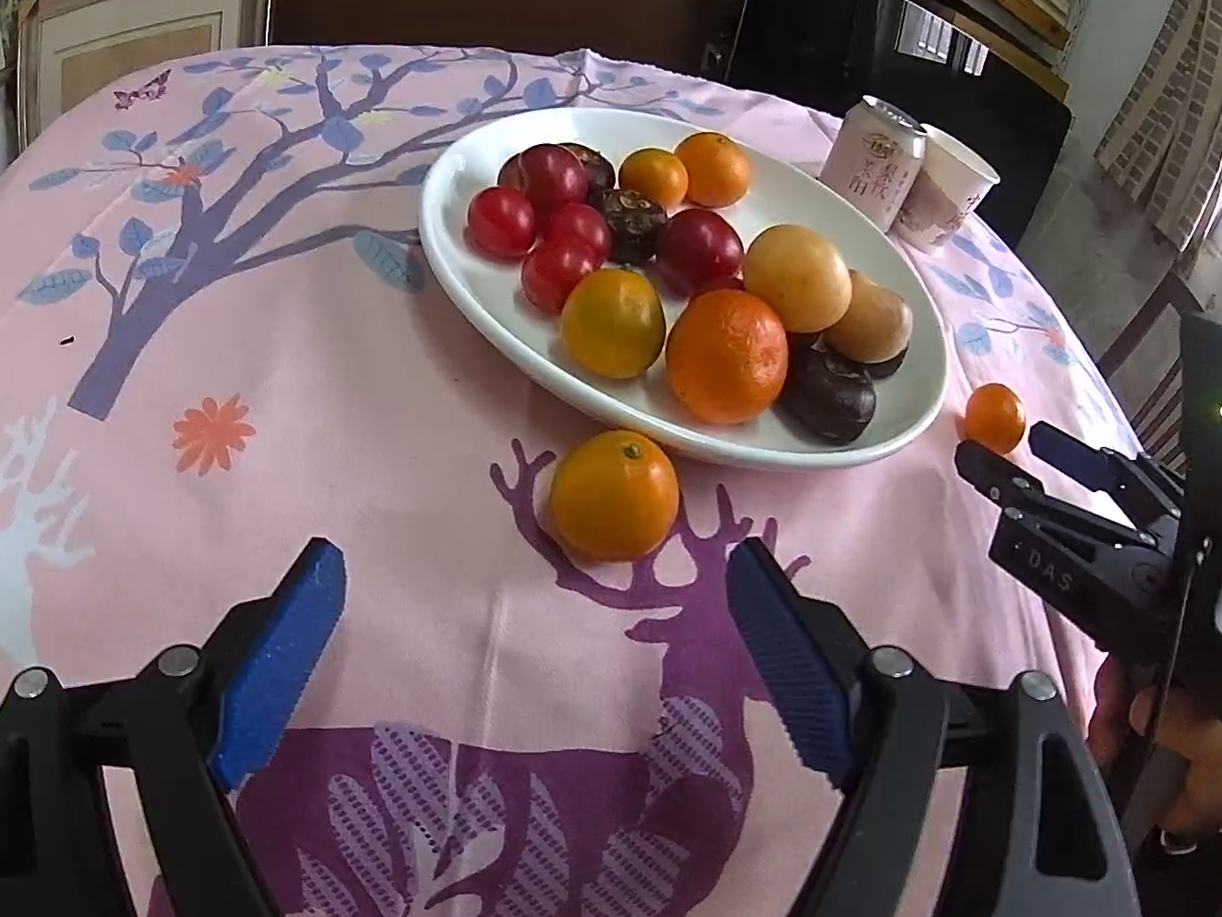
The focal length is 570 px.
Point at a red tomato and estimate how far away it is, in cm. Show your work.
Pixel: (498, 217)
Endpoints: (467, 223), (535, 223)
Size in pixels = 535 − 467 = 68 px
Real size ≈ 2.9 cm
Depth = focal length × real size ÷ size in pixels = 570 × 2.9 ÷ 68 = 24.3 cm
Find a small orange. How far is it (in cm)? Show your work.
Pixel: (724, 346)
Endpoints: (727, 289), (727, 424)
Size in pixels = 424 − 289 = 135 px
Real size ≈ 4.5 cm
Depth = focal length × real size ÷ size in pixels = 570 × 4.5 ÷ 135 = 19.0 cm
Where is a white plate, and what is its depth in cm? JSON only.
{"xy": [458, 162], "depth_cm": 25.0}
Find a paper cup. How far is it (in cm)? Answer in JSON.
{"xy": [950, 184], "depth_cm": 30.3}
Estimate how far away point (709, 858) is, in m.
0.11
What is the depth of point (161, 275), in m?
0.22
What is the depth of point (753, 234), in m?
0.30
